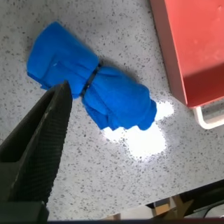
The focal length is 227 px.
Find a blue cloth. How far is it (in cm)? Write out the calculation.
Pixel: (93, 87)
Edge pixels: (33, 43), (149, 128)
Size in pixels = sqrt((149 - 33)^2 + (128 - 43)^2) = 144 px
Physical size: about 16.8 cm
Distance from the camera = focal length * physical size / size in pixels = 227 * 16.8 / 144 = 26.5 cm
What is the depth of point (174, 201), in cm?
53.4
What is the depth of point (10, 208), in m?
0.057
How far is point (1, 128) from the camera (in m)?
0.298
